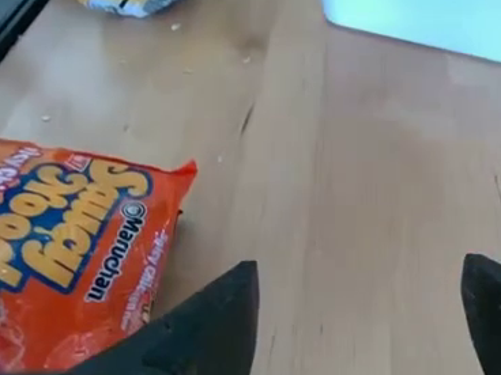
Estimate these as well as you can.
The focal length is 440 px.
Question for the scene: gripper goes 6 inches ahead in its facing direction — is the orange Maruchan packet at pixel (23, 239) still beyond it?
no
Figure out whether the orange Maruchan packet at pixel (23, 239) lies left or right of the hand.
left
